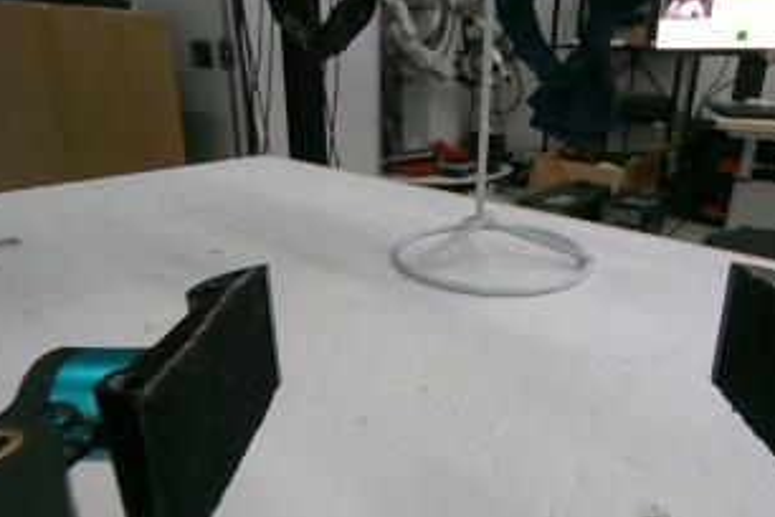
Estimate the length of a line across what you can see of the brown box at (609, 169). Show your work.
Actual span ≈ 62.6 cm
Opposite edges: (529, 174), (660, 166)
Apparent span = √((660 - 529)² + (174 - 166)²) = 131 px
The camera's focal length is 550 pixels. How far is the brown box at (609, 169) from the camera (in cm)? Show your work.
Distance = focal length × actual span / apparent span = 550 × 62.6 / 131 = 262.8 cm
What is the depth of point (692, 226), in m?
2.677
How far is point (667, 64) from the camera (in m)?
2.906
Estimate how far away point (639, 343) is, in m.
0.279
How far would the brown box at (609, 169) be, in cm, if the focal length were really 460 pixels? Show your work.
Distance = focal length × actual span / apparent span = 460 × 62.6 / 131 = 219.8 cm
